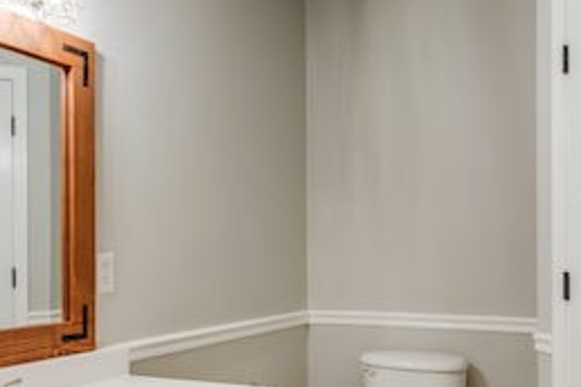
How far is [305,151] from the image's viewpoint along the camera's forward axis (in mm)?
3505

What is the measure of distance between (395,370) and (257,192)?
3.10 ft

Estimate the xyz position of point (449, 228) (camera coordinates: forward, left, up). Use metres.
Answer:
(3.20, -0.70, -0.16)

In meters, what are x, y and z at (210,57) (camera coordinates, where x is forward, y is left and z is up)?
(2.78, 0.31, 0.51)

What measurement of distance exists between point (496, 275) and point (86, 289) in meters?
1.80

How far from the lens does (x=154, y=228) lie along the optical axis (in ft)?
7.90

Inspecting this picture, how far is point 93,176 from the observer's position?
2.13 m

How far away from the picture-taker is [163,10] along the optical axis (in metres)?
2.52

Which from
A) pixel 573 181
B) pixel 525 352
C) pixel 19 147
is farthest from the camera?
pixel 525 352

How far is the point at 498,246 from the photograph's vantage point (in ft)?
10.1

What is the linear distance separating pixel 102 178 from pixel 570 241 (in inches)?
59.0

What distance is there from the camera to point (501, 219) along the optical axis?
3095 mm

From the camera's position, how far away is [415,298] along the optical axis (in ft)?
10.6

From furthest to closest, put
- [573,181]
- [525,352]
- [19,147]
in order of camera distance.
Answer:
[525,352] → [573,181] → [19,147]

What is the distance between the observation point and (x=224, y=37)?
2.88 metres

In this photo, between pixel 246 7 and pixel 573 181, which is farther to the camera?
pixel 246 7

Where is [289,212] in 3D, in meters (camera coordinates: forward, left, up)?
(3.33, 0.01, -0.10)

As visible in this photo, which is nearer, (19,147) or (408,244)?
(19,147)

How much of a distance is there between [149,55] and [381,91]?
1.30m

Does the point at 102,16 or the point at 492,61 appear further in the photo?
the point at 492,61

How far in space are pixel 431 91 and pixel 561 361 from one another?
1.40 meters

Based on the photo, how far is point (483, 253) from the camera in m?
3.12

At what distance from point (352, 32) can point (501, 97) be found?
2.54 feet
